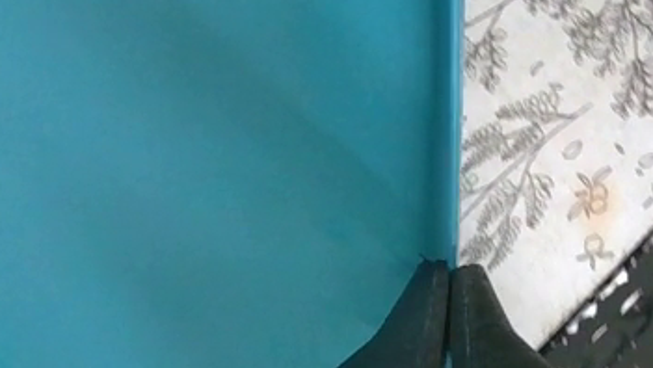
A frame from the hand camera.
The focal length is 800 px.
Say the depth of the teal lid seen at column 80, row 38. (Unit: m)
Its depth is about 0.165 m.

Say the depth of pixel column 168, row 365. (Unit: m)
Its depth is about 0.179 m.

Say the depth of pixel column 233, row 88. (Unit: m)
Its depth is about 0.156 m.

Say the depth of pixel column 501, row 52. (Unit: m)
Its depth is about 0.232 m.

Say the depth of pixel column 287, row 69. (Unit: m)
Its depth is about 0.151 m.

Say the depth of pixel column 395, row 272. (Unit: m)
Its depth is about 0.153 m.

